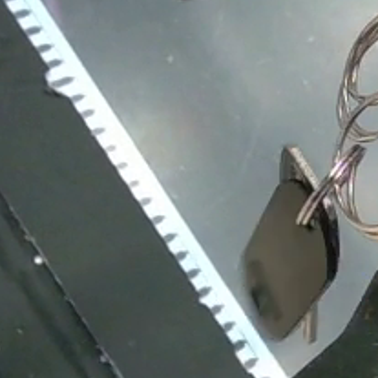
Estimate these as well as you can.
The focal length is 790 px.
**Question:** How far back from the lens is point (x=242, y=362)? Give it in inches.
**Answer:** about 15.9 inches

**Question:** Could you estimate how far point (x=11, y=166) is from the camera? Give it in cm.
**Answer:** about 41.8 centimetres

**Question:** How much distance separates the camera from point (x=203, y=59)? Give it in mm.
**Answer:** about 461 millimetres

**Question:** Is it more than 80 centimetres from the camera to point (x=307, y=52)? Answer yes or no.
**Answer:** no

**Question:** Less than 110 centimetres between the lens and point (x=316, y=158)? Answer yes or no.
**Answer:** yes

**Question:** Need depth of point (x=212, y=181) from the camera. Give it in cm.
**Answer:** about 43.5 centimetres

